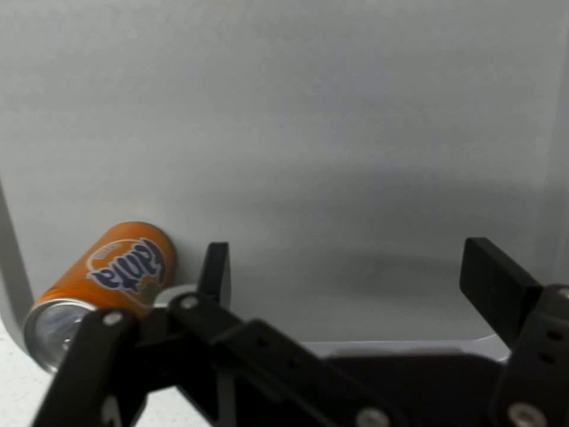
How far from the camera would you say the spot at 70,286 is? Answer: 228 millimetres
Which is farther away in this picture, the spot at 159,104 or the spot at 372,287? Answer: the spot at 372,287
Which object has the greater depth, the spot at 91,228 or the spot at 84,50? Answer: the spot at 91,228
